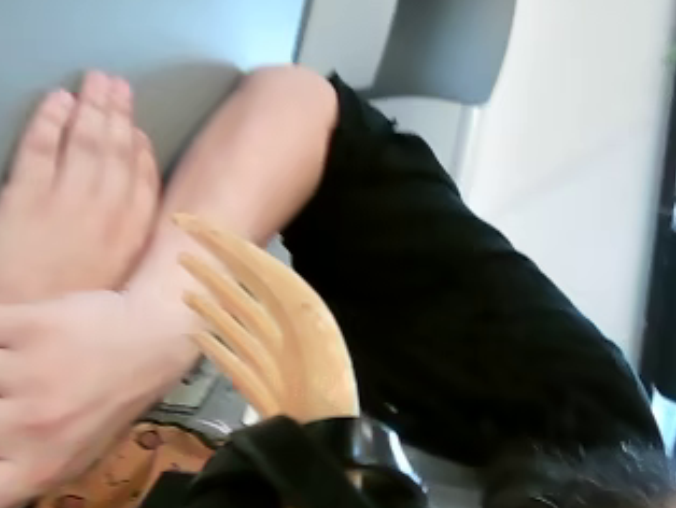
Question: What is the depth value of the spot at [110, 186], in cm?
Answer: Maybe 33.5 centimeters.

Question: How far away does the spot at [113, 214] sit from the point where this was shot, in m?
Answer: 0.332 meters from the camera.

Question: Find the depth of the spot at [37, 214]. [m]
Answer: About 0.315 meters from the camera.

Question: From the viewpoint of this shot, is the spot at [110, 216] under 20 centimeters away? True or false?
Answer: False

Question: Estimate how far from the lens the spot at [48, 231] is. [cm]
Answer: The depth is 31.5 centimeters.

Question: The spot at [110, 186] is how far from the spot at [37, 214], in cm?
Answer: Best guess: 3.4 centimeters.

